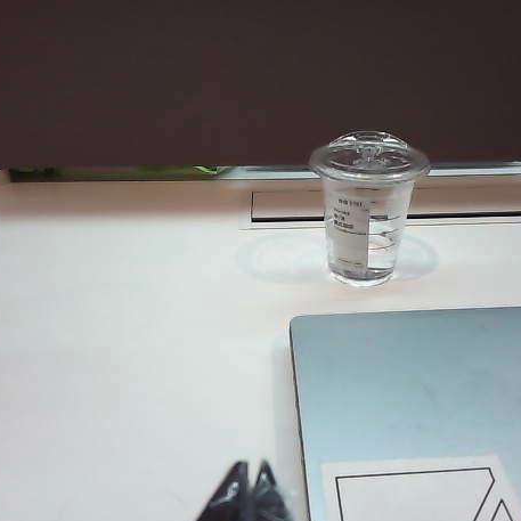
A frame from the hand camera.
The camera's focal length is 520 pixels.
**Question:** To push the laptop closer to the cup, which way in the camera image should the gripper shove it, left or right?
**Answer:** left

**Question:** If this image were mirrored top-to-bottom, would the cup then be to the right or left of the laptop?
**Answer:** left

